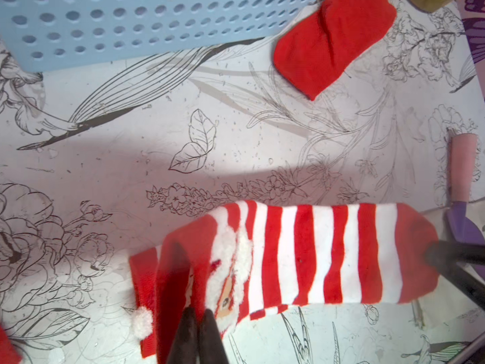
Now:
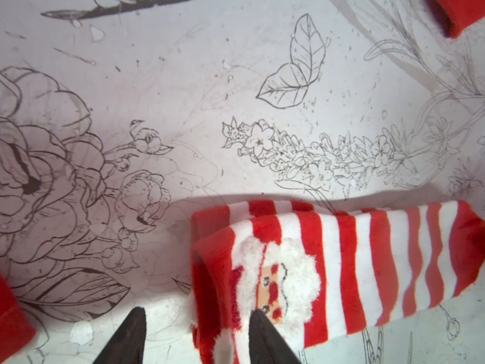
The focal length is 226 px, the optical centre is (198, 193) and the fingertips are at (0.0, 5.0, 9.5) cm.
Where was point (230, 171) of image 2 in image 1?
[156, 222]
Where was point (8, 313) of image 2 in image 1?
[1, 347]
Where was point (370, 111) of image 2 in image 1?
[258, 161]
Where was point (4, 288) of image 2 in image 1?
out of view
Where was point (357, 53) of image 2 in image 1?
[240, 125]
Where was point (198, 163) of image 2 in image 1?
[131, 221]
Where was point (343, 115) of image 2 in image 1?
[238, 168]
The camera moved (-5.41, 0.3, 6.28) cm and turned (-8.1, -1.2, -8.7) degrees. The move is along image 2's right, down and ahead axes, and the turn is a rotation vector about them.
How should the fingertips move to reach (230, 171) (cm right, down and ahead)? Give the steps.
Match in image 1: (156, 222)
Lens distortion: small
With the camera's turn undone = (156, 222) rotated by (8.1, 1.2, 8.7) degrees = (160, 184)
Disparity in x = 160 - 230 = -70 px
Pixels from centre = 160 - 198 = -38 px
Depth = (focal length * move right - pixels from centre * move ahead) / disparity = (226 * (-5.41) - (-38) * 6.28) / (-70) = (-1222.66 - (-238.64)) / (-70) = -984.02 / (-70) = 14.1 cm
Right of the camera = (x - centre x) * depth / focal length = (230 - 198) * 14.1 / 226 = 2.0 cm
Down from the camera = (y - centre y) * depth / focal length = (171 - 193) * 14.1 / 226 = -1.4 cm
From the fingertips = (right, down, depth) - fingertips = (2.0, -1.4, 14.1) - (0.0, 5.0, 9.5) = (2.0, -6.4, 4.6) cm
Would the fingertips close on that exact spot? no
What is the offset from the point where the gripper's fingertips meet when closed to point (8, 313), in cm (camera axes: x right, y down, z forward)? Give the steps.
Match in image 1: (1, 347)
Lens distortion: small, but non-square pixels can throw off triangulation
Estimated depth ~ 10.1 cm
Right of the camera ~ -8.5 cm
Down from the camera ~ 5.0 cm
From the fingertips = (right, down, depth) - fingertips = (-8.5, 5.0, 10.1) - (0.0, 5.0, 9.5) = (-8.5, 0.0, 0.6) cm
Would the fingertips close on that exact spot? no
